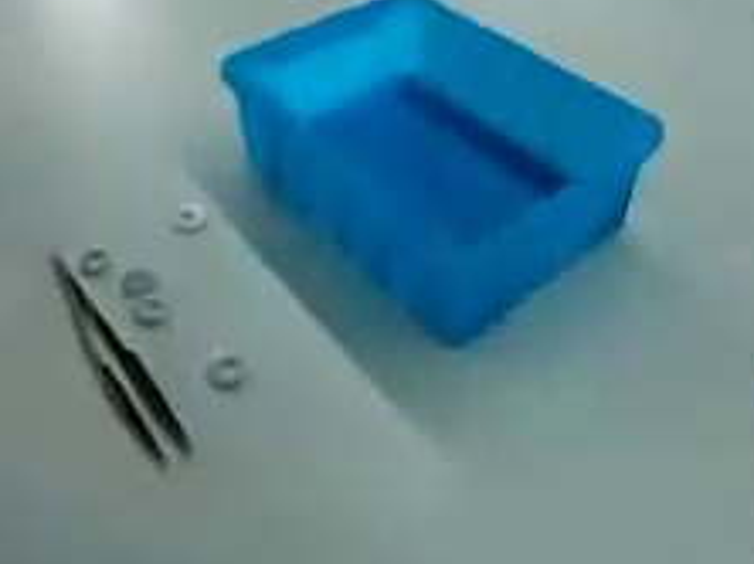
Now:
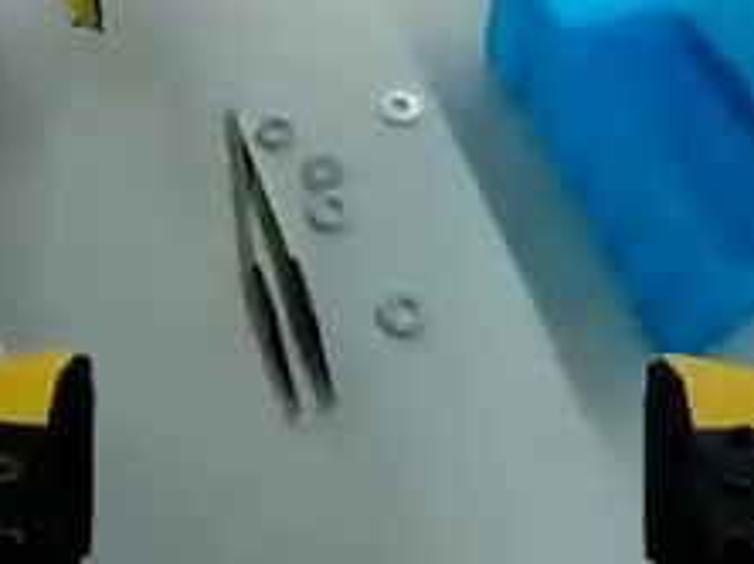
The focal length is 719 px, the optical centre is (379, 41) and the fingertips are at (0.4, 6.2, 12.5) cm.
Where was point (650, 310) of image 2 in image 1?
[425, 316]
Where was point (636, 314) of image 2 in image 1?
[417, 323]
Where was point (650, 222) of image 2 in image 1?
[404, 248]
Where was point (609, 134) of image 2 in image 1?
[357, 189]
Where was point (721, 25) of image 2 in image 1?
[443, 75]
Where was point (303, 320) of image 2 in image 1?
[150, 395]
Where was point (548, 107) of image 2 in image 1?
[301, 183]
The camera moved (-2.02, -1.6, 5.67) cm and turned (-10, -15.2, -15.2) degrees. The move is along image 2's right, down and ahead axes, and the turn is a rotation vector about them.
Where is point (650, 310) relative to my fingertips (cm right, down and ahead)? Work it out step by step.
In image 1: (425, 316)
Lens distortion: too large to triangulate
Depth by eye ≈ 19.7 cm
Right of the camera ≈ 8.2 cm
Down from the camera ≈ 8.2 cm
From the fingertips = (right, down, depth) - fingertips = (8.2, 8.2, 19.7) - (0.4, 6.2, 12.5) = (7.8, 2.0, 7.2) cm
Would the fingertips close on that exact spot? no
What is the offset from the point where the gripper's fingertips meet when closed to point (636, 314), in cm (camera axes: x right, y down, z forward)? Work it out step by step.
In image 1: (417, 323)
Lens distortion: too large to triangulate
Depth by eye ≈ 20.6 cm
Right of the camera ≈ 8.1 cm
Down from the camera ≈ 8.7 cm
From the fingertips = (right, down, depth) - fingertips = (8.1, 8.7, 20.6) - (0.4, 6.2, 12.5) = (7.7, 2.5, 8.1) cm
Would the fingertips close on that exact spot? no
